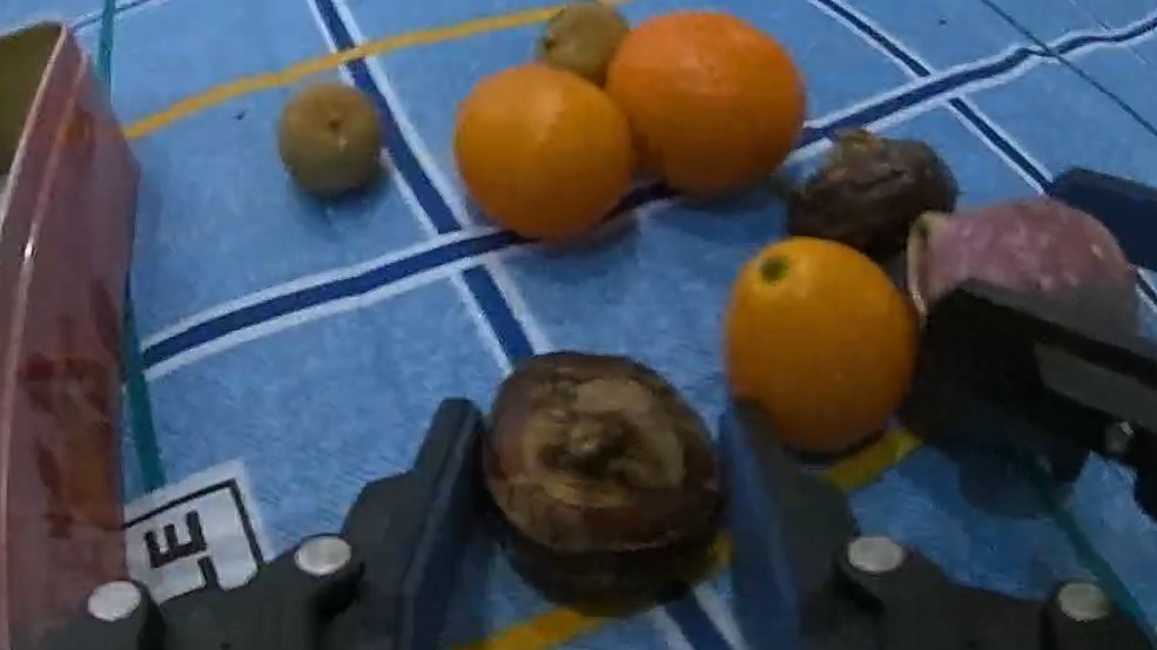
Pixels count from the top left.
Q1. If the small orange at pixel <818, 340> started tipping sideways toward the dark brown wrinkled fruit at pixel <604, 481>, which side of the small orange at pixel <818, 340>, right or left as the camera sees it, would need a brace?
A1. left

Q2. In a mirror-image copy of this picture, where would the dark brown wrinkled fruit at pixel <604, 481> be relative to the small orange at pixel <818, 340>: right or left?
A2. right

